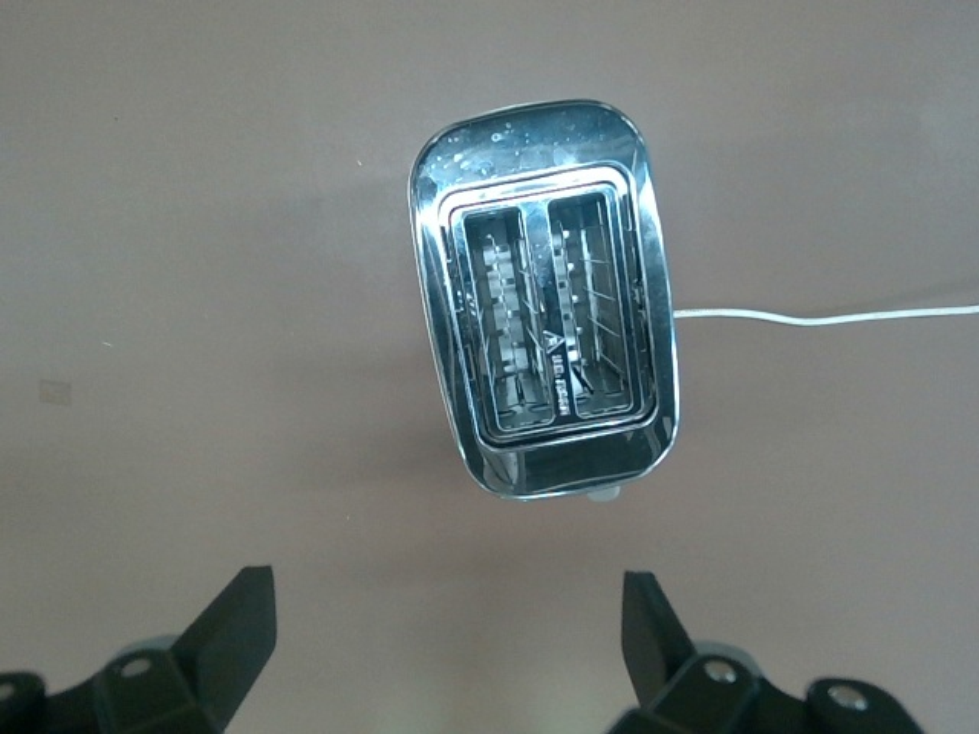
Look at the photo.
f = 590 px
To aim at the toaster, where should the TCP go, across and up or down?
Right by 4.5 cm, up by 7.5 cm
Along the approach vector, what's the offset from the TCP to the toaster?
Approx. 22.1 cm
